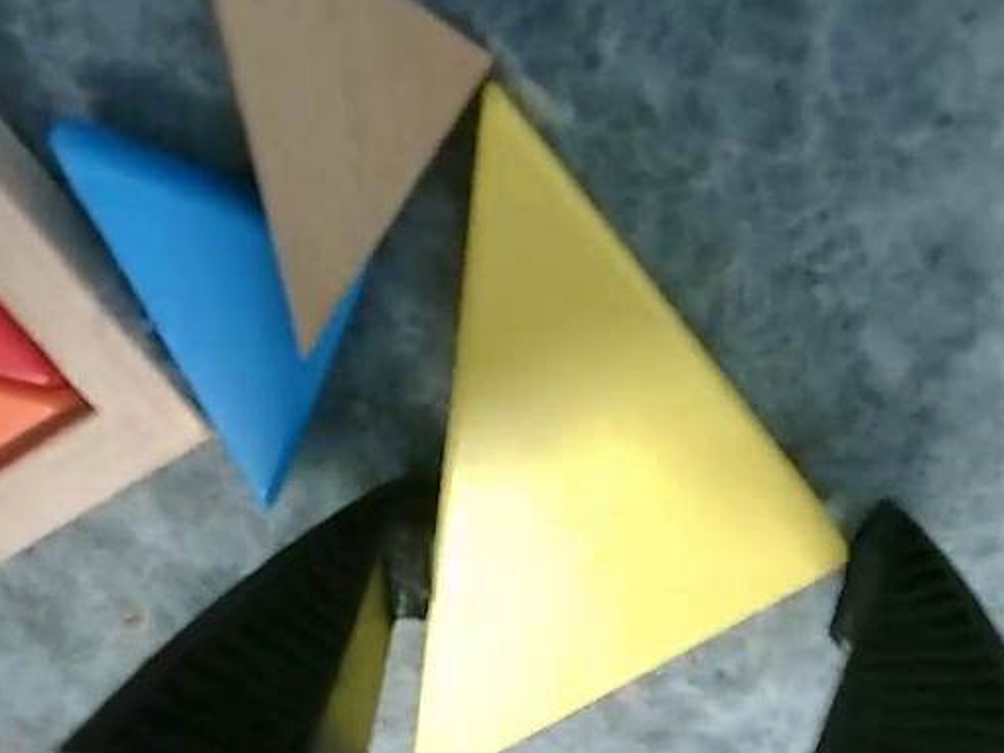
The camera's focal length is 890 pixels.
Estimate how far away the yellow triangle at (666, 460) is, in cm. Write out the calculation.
Real size ≈ 4.2 cm
Edges: (447, 438), (802, 475)
Apparent size = √((802 − 447)² + (475 − 438)²) = 357 px
Distance from the camera = focal length × real size / apparent size = 890 × 4.2 / 357 = 10.5 cm
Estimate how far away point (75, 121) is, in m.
0.09
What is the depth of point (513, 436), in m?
0.10
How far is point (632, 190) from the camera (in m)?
0.10
